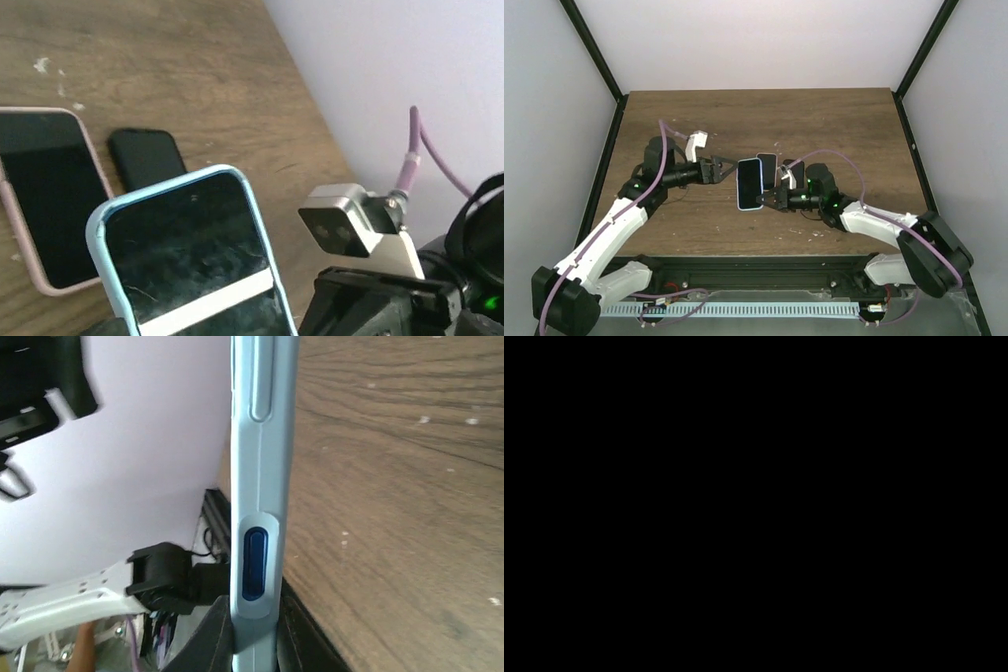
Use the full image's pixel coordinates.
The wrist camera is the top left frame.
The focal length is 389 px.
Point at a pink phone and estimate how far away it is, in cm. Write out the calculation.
Pixel: (39, 196)
Endpoints: (22, 107), (91, 285)
Size in the image = √((91 − 22)² + (285 − 107)²) = 191 px
True size ≈ 15.3 cm
Depth = focal length × true size ÷ size in the image = 389 × 15.3 ÷ 191 = 31.2 cm
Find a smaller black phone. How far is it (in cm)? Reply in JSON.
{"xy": [148, 158], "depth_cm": 38.4}
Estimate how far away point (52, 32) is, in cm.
36.9
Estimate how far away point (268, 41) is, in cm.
71.4
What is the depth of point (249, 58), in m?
0.633
